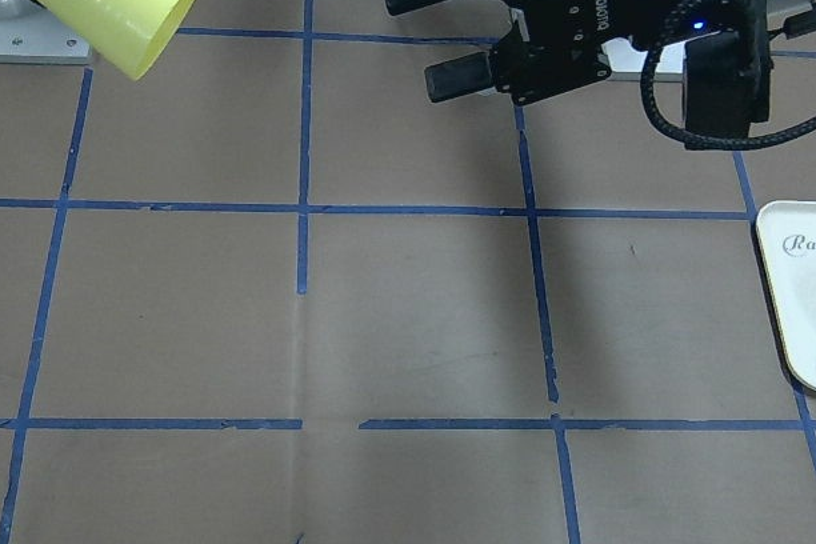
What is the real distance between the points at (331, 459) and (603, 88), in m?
0.550
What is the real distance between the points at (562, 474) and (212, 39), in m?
0.629
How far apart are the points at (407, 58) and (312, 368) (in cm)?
41.3
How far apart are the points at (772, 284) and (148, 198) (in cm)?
64.6
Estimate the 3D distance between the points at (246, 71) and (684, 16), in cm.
67.2
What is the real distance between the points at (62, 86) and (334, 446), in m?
0.523
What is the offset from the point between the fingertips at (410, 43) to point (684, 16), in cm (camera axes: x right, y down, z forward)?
13.4, 0.0, -5.0
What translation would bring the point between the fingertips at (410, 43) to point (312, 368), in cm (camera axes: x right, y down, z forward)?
-7.8, 21.1, 36.9
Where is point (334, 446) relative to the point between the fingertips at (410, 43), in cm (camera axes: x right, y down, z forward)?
-5.6, 27.7, 33.0
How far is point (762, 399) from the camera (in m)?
0.883
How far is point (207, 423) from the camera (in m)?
0.845
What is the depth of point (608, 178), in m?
1.008
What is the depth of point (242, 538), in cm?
79.7
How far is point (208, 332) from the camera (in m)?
0.896
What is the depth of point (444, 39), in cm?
109.2
